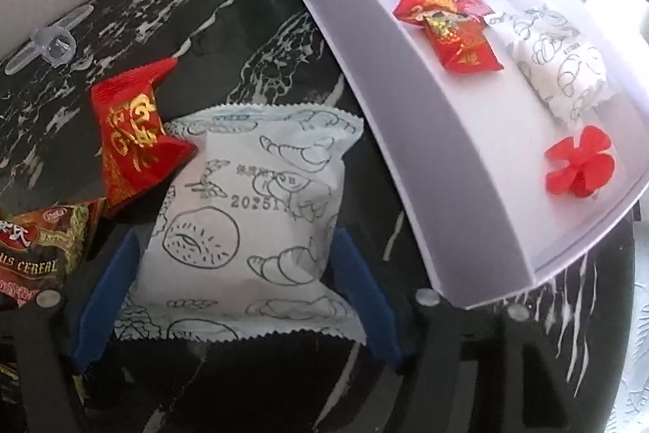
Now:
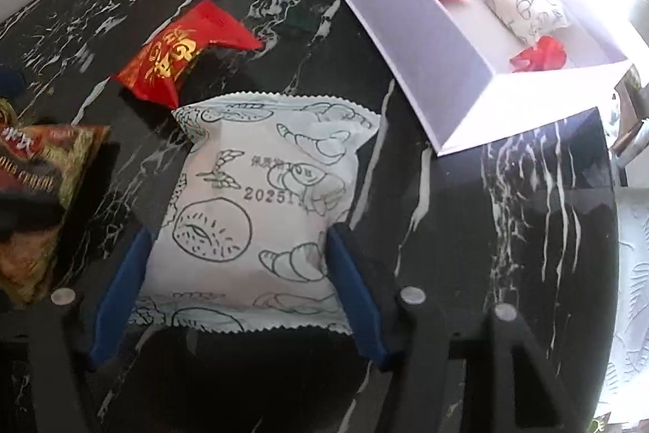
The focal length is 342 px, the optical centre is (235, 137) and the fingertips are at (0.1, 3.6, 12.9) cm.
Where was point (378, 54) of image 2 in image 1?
[386, 170]
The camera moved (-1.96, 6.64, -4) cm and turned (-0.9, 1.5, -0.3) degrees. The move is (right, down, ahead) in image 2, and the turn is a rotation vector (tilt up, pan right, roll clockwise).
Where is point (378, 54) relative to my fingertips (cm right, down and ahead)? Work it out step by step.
In image 1: (386, 170)
Lens distortion: too large to triangulate
Estimated depth ≈ 19.7 cm
Right of the camera ≈ 9.0 cm
Down from the camera ≈ -5.2 cm
Offset = (right, down, depth) - fingertips = (9.0, -5.2, 19.7) - (0.1, 3.6, 12.9) = (8.9, -8.8, 6.8) cm
If I closed now, would that point be between the fingertips? no
